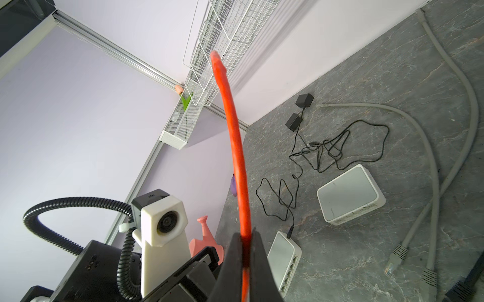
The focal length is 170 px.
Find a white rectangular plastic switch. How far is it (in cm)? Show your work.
Pixel: (350, 196)
Opposite edges: (323, 214), (375, 181)
Size in the image = sqrt((375 - 323)**2 + (214 - 181)**2) = 62 px
True size ~ 10.6 cm
Depth = focal length * true size / size in the image = 170 * 10.6 / 62 = 29.1 cm
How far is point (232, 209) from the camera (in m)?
0.730
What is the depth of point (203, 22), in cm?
52.2
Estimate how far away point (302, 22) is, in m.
0.483
